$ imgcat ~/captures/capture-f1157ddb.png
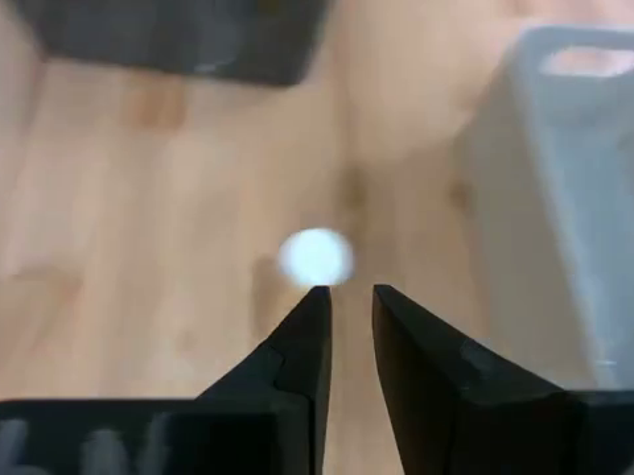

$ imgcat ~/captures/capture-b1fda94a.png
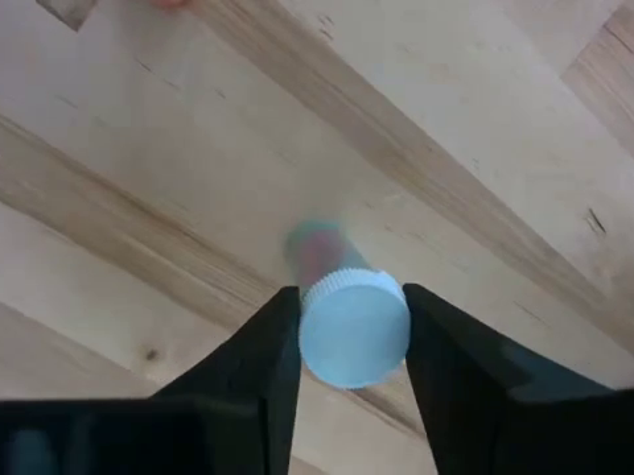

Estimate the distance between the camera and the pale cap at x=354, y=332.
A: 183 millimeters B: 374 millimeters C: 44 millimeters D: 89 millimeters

D: 89 millimeters

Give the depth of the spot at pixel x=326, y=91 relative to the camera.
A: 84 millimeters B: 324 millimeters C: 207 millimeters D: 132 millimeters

D: 132 millimeters

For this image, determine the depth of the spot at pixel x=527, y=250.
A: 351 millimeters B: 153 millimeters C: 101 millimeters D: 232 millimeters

B: 153 millimeters

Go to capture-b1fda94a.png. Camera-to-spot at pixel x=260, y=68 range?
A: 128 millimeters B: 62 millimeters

A: 128 millimeters

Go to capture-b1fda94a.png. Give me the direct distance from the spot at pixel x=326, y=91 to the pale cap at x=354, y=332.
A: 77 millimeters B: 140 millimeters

A: 77 millimeters

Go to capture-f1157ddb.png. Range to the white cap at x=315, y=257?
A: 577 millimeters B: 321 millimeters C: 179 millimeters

C: 179 millimeters

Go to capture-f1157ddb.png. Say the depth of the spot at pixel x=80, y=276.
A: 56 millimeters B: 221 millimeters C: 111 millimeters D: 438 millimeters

B: 221 millimeters

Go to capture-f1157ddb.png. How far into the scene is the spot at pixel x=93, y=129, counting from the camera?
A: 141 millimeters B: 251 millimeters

B: 251 millimeters

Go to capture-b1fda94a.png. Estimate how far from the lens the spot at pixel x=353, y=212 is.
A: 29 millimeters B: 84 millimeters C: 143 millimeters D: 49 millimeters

C: 143 millimeters

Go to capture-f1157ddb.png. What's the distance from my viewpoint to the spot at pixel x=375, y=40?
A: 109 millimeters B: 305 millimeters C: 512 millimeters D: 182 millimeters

B: 305 millimeters

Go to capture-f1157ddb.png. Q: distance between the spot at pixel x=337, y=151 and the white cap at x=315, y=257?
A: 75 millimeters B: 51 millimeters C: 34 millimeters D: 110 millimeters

D: 110 millimeters

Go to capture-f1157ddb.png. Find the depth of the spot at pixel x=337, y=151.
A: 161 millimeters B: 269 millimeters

B: 269 millimeters

